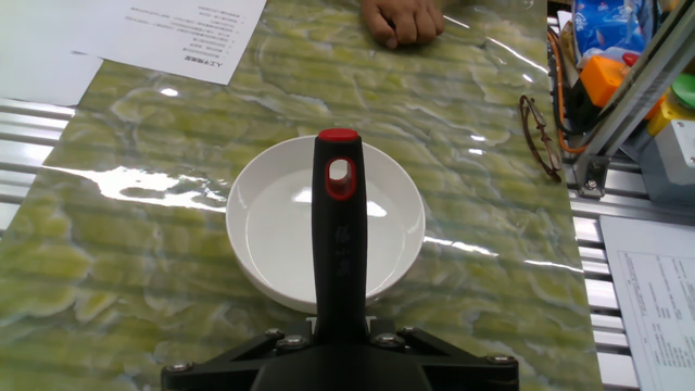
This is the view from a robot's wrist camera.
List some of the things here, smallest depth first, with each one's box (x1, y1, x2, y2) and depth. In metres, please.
- white round bowl: [226, 136, 425, 314], 0.497 m
- white printed paper: [601, 216, 695, 391], 0.552 m
- orange plastic object: [580, 55, 665, 119], 0.611 m
- white printed paper: [0, 0, 102, 106], 0.624 m
- blue plastic package: [573, 0, 645, 67], 0.655 m
- eyeglasses: [519, 94, 561, 182], 0.673 m
- white printed paper: [74, 0, 265, 85], 0.682 m

